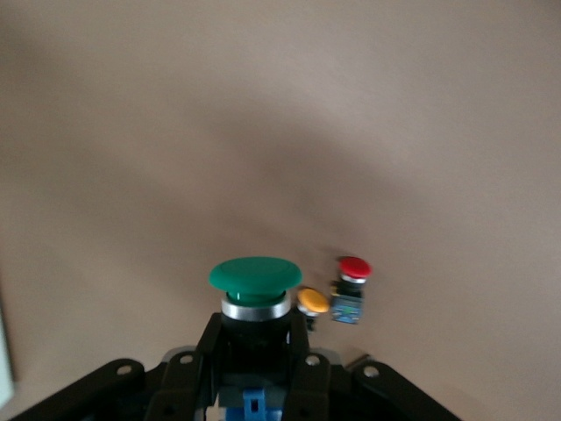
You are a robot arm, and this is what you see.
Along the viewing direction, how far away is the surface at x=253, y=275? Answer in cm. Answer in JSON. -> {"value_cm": 14.6}
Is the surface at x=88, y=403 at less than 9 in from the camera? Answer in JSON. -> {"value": true}
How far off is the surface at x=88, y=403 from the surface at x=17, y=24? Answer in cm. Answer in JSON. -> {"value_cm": 47.0}
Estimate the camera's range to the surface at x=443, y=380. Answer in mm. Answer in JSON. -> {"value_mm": 469}
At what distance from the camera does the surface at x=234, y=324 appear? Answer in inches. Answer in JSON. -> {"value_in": 5.5}
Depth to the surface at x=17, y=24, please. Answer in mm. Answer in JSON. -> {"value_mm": 388}
